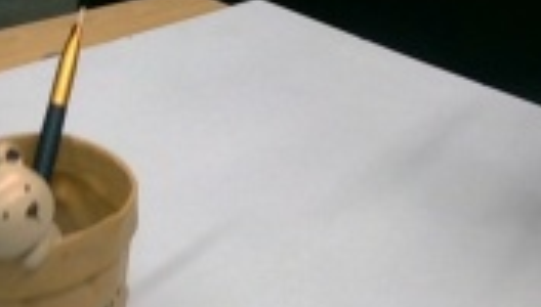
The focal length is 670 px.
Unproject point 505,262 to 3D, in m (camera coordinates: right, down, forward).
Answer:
(0.135, 0.063, 0.389)

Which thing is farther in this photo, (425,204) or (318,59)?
(318,59)

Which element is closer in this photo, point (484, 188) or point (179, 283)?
point (179, 283)

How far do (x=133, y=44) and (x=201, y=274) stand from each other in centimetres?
29.1

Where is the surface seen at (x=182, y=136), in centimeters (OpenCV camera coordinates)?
(-5.8, -1.1, 44.0)

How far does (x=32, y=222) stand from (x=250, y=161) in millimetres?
249

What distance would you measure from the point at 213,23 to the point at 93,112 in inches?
9.04

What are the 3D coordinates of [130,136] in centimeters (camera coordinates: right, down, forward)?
(-9.0, -1.1, 42.7)

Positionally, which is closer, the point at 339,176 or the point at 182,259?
the point at 182,259

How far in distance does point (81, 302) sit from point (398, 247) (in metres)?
0.207

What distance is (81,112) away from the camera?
0.442 meters

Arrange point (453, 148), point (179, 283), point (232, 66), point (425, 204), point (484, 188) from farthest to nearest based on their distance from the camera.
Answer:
point (232, 66), point (453, 148), point (484, 188), point (425, 204), point (179, 283)

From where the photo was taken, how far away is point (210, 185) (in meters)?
0.396

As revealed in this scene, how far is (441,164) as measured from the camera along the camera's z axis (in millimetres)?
477

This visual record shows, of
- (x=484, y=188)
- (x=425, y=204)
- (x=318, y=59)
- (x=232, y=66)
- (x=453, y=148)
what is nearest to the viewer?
(x=425, y=204)

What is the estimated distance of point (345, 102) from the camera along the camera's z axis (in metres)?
0.540

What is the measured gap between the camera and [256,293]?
1.059 feet

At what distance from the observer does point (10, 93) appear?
17.45 inches

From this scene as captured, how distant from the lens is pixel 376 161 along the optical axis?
1.524 feet

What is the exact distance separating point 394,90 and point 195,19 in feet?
0.665

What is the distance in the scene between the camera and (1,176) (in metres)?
0.190

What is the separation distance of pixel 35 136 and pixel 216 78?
282mm

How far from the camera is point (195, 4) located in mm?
730
